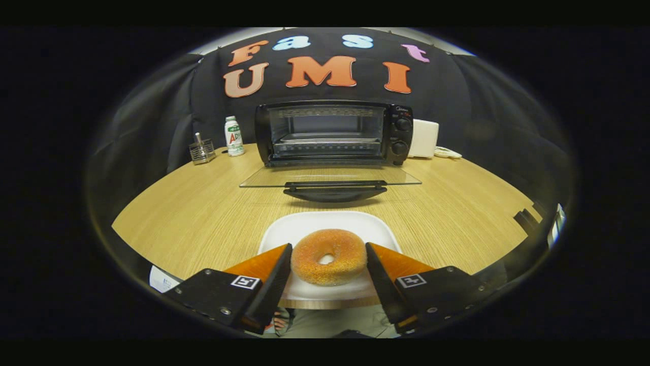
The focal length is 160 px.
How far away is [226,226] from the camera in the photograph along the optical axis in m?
0.186

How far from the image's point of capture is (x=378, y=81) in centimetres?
66.0

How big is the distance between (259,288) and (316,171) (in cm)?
32.3

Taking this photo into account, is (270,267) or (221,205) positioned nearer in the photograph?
(270,267)

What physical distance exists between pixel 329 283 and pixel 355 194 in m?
0.152

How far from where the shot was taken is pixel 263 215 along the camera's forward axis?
21.8cm

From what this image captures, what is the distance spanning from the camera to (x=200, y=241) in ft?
0.494

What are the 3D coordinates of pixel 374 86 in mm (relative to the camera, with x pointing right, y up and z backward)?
(234, 605, -681)

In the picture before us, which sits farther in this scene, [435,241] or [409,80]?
[409,80]

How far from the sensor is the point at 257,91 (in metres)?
0.687

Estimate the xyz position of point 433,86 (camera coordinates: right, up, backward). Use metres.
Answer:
(0.625, 0.686, -0.633)

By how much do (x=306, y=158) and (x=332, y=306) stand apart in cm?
34.0

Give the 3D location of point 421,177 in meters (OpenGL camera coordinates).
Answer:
(0.213, 0.023, -0.339)

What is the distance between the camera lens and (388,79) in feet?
2.133

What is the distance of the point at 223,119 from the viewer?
76.3cm

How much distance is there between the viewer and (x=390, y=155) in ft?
1.211

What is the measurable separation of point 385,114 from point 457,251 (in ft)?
1.112

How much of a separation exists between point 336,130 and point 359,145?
0.206 m

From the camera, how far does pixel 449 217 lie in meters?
0.197

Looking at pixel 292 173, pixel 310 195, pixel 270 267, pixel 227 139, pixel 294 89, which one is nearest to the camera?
pixel 270 267

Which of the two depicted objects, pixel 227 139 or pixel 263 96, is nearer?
pixel 227 139

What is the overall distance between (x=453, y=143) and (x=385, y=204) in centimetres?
100.1

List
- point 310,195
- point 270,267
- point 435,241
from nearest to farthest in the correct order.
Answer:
1. point 270,267
2. point 435,241
3. point 310,195
